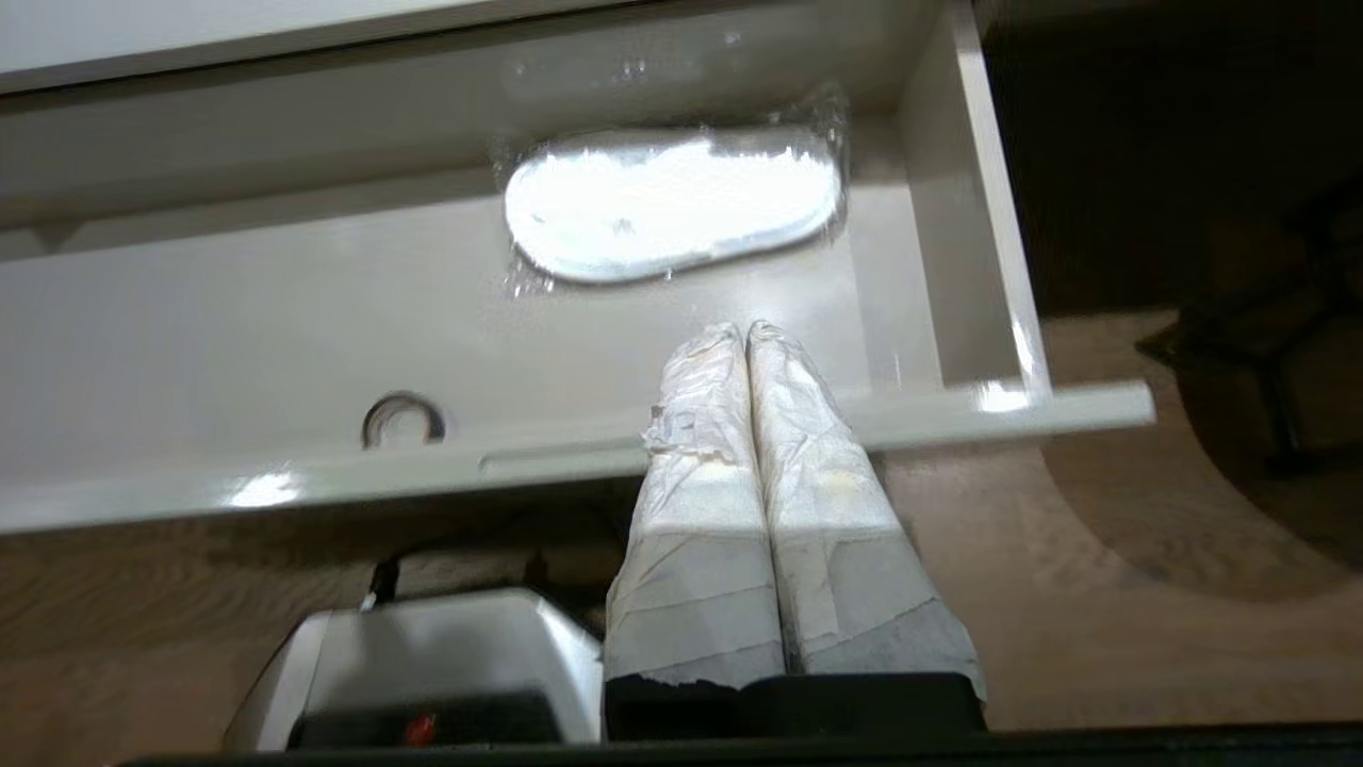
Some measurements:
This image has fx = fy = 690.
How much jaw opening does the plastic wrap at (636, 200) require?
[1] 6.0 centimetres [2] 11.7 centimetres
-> [2]
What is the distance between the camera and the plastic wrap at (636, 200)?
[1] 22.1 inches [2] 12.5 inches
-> [1]
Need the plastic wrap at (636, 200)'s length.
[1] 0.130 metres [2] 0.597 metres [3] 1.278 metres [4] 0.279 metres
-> [4]
